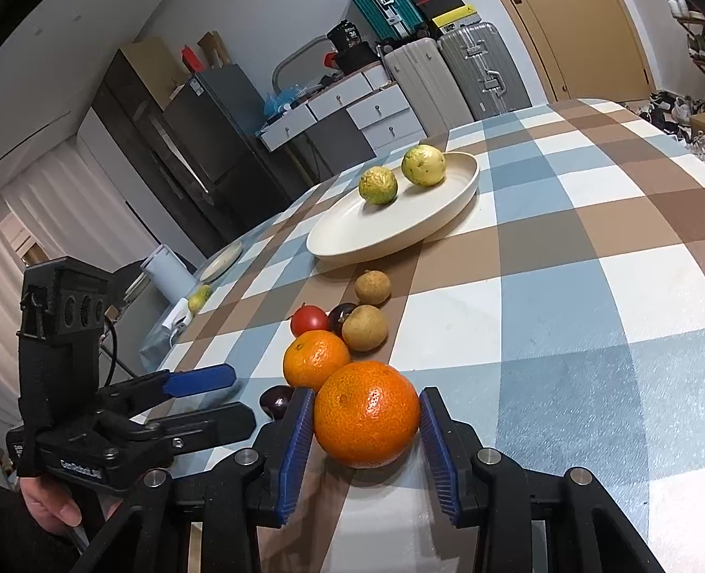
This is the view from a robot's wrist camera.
1. More than 28 cm between the camera and the spot at x=518, y=344? (yes/no)
no
2. In this image, which is closer: the spot at x=296, y=276 or the spot at x=294, y=231?
spot at x=296, y=276
3. hey which is further back, the spot at x=246, y=530 or the spot at x=144, y=133
spot at x=144, y=133
4. How far apart are the spot at x=144, y=133 and the spot at x=296, y=276 in real space, point to point (cm)? Round it.
287
